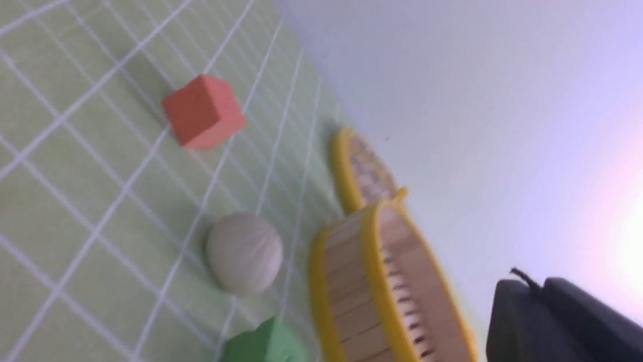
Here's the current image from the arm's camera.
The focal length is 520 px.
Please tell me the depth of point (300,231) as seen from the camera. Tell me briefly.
The distance from the camera to point (300,231) is 47.1cm.

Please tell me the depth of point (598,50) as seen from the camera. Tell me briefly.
The distance from the camera to point (598,50) is 73.3cm.

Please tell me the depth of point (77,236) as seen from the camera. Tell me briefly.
The distance from the camera to point (77,236) is 24.7cm.

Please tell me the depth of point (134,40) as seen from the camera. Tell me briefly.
The distance from the camera to point (134,40) is 37.0cm.

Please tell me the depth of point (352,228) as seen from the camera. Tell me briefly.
The distance from the camera to point (352,228) is 45.5cm.

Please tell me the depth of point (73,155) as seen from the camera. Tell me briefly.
The distance from the camera to point (73,155) is 26.8cm.

